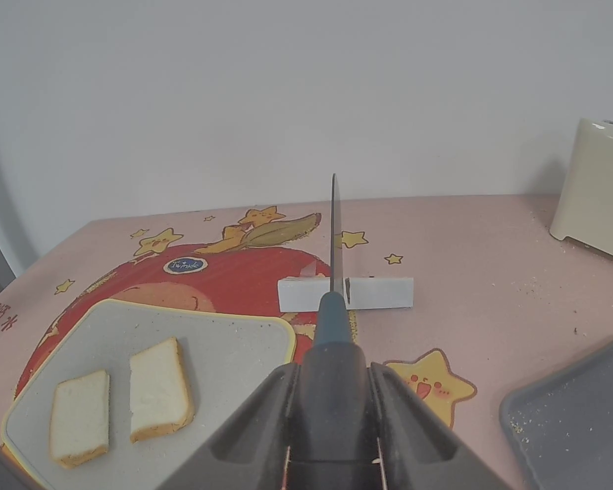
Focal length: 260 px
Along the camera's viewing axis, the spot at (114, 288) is 0.296m out.
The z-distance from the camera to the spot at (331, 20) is 0.291m.
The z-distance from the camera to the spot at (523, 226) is 0.283m.
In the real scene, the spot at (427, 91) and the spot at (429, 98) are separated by 0.011m, point to point.
